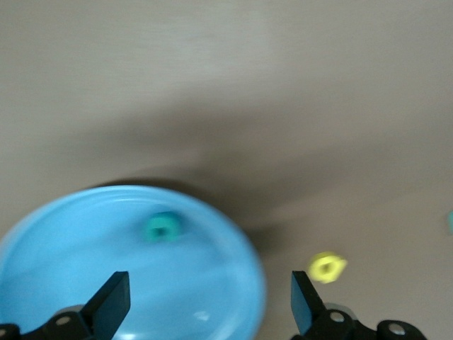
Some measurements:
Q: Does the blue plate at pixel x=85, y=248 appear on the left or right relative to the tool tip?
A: Left for the blue plate at pixel x=85, y=248.
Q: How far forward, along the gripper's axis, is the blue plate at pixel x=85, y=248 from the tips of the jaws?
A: Approximately 4.5 centimeters.
